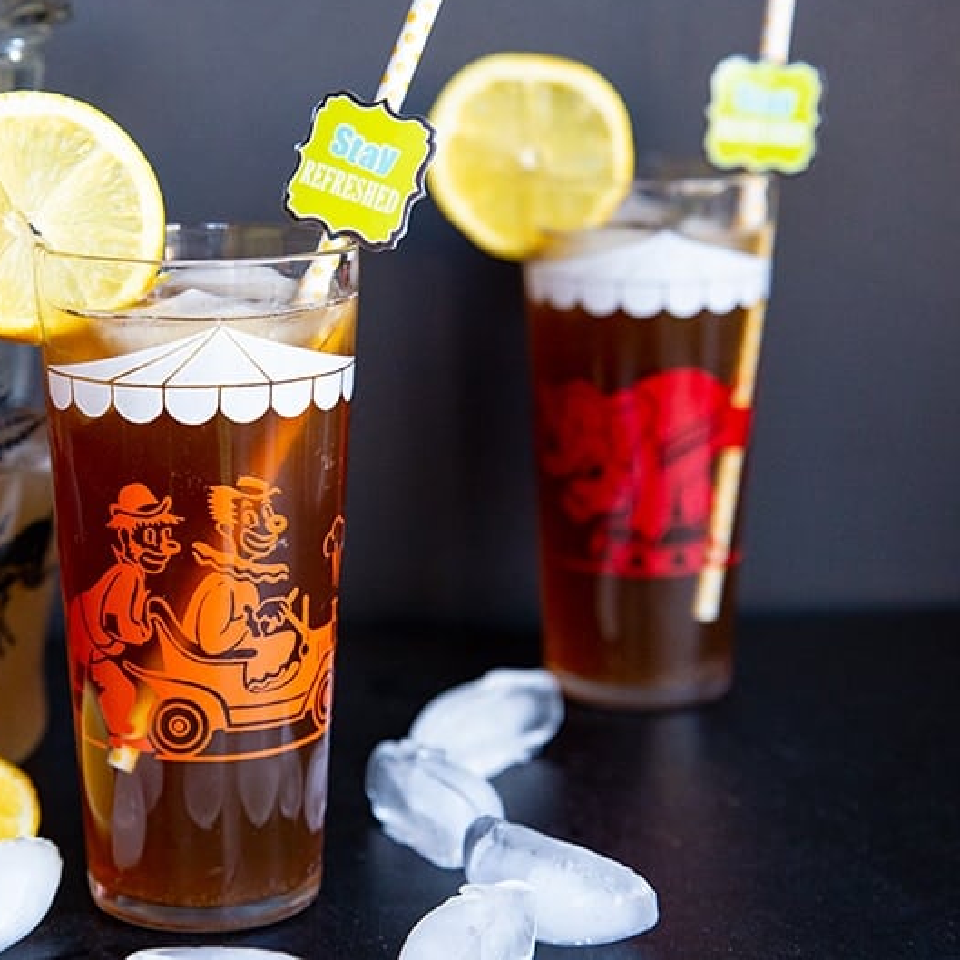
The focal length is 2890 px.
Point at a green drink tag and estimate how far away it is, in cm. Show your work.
Pixel: (360, 169)
Edge pixels: (338, 233), (383, 102)
Apparent span = sqrt((383 - 338)^2 + (233 - 102)^2) = 139 px
Real span ≈ 3.0 cm
Distance from the camera = focal length * real span / apparent span = 2890 * 3.0 / 139 = 62.4 cm
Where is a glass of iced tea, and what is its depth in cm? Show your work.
Pixel: (207, 568)
Edge pixels: (196, 928), (213, 225)
Apparent span = sqrt((213 - 196)^2 + (928 - 225)^2) = 703 px
Real span ≈ 15.4 cm
Distance from the camera = focal length * real span / apparent span = 2890 * 15.4 / 703 = 63.3 cm
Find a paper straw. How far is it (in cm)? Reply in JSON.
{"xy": [754, 314], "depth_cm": 76.1}
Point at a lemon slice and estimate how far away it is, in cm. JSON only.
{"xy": [20, 207], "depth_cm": 65.6}
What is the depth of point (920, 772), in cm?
73.8
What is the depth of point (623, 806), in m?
0.72
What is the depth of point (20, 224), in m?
0.66
